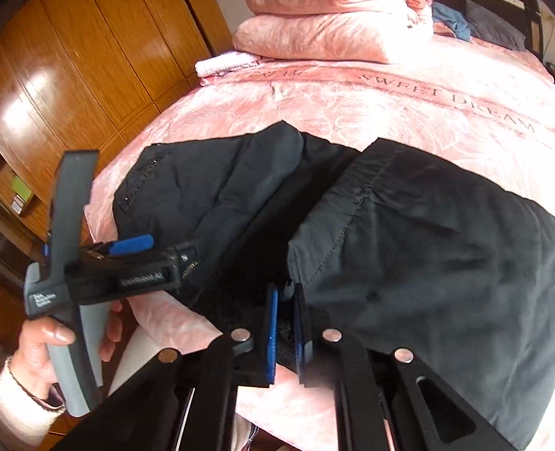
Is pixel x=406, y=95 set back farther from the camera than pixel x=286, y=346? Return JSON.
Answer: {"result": true}
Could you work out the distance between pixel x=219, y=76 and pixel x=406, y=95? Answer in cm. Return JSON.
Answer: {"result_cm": 73.4}
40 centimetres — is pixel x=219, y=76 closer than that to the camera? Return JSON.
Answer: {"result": false}
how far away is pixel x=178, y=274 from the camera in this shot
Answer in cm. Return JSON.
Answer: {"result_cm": 13.6}
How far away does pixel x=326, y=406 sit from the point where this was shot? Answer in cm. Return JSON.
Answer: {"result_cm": 13.1}
